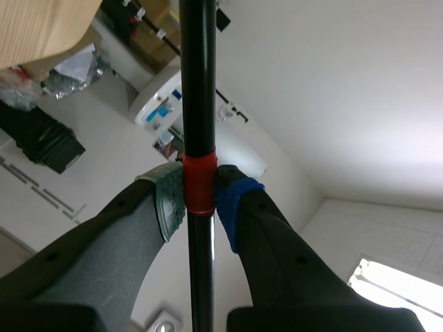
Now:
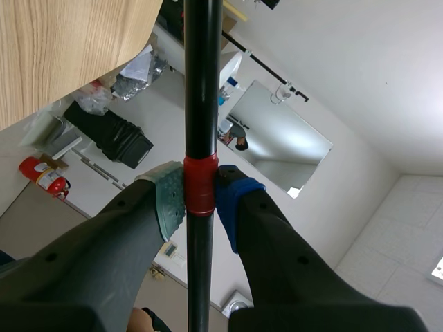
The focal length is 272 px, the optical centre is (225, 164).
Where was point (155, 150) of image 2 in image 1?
[87, 155]
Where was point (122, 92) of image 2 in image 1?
[55, 89]
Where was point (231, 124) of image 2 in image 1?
[172, 136]
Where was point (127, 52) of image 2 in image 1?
[56, 42]
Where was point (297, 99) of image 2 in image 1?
[238, 119]
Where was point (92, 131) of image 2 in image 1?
[12, 128]
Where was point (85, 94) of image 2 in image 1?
[8, 85]
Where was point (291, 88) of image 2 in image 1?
[233, 108]
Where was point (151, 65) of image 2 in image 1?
[92, 65]
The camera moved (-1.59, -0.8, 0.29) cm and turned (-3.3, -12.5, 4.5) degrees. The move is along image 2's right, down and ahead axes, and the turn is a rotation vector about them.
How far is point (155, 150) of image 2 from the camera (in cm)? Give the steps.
Same point in image 1: (87, 155)
Lens distortion: small
Without the rotation = (87, 155) rotated by (3.3, 12.5, -4.5) degrees = (154, 148)
Parallax in y = 148 − 150 = -2 px, too small to triangulate
Estimated depth ≈ 223.4 cm
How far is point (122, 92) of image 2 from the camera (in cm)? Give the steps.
Same point in image 1: (55, 89)
Lens distortion: small
Without the rotation = (55, 89) rotated by (3.3, 12.5, -4.5) degrees = (122, 91)
Parallax in y = 91 − 92 = -1 px, too small to triangulate
Estimated depth ≈ 182.6 cm
